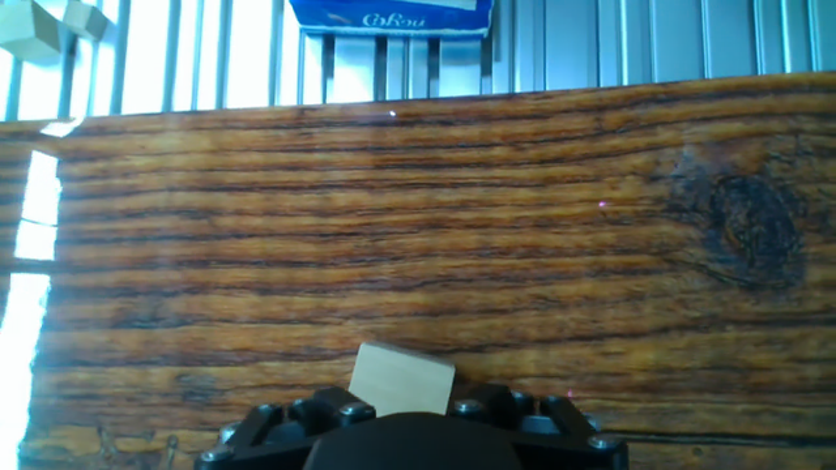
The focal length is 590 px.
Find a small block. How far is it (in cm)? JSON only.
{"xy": [401, 383], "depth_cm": 35.8}
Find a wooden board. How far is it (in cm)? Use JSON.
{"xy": [524, 235], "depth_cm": 42.6}
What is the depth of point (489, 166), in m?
0.43
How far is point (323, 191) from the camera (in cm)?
43.5
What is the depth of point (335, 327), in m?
0.42
